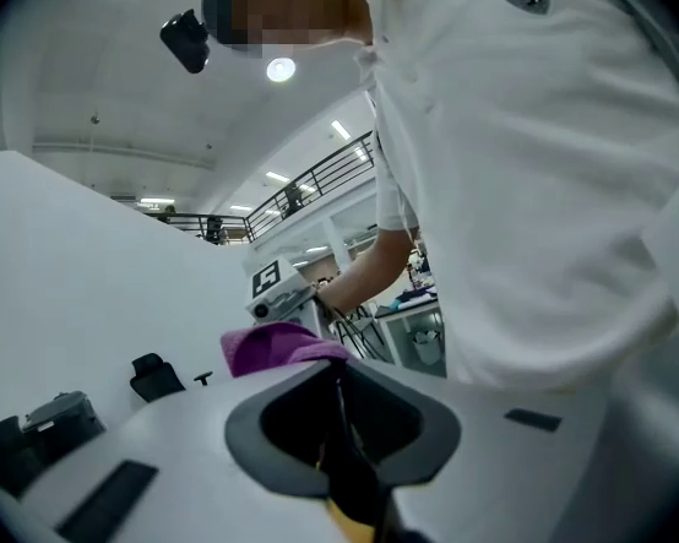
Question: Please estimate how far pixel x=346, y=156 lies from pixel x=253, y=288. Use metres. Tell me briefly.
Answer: approx 4.27 m

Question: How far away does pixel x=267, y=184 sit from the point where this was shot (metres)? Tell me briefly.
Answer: 6.00 m.

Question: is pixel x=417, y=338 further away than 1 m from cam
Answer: yes

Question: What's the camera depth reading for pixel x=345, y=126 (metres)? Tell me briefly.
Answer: Depth: 4.49 m.

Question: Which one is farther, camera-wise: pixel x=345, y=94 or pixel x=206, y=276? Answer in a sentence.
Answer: Pixel x=345, y=94 is deeper.

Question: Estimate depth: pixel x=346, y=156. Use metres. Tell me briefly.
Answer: 3.67 m or so.

